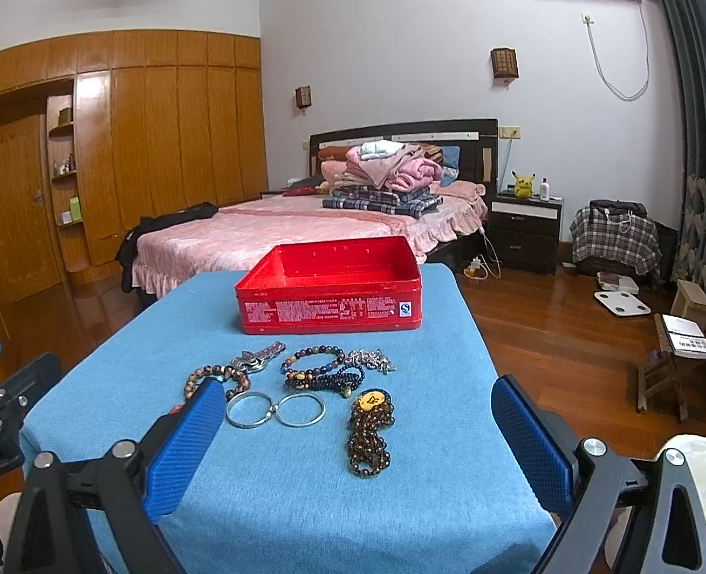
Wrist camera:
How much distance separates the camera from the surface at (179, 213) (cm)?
188.1 cm or so.
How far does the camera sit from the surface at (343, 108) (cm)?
Its depth is about 292.9 cm.
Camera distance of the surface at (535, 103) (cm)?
The camera is 187.7 cm from the surface at (535, 103).
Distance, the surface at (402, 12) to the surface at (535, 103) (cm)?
Looks like 144.7 cm.
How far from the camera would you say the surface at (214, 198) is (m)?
Depth: 3.439 m.
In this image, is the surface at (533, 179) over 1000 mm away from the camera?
yep
